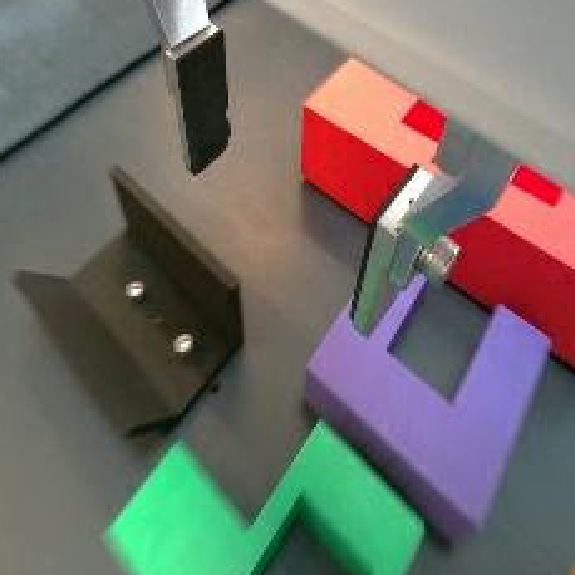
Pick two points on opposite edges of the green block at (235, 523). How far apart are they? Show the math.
Physical span ≈ 14.4 cm
Opposite edges: (114, 523), (423, 523)
Span in the image = 423 − 114 = 309 px
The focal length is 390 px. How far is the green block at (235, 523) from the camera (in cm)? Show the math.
Depth = focal length × physical span / span in the image = 390 × 14.4 / 309 = 18.2 cm
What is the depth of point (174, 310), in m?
0.267
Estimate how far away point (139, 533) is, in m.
0.181
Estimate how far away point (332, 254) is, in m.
0.292
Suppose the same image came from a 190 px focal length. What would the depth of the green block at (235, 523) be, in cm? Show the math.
Depth = focal length × physical span / span in the image = 190 × 14.4 / 309 = 8.9 cm
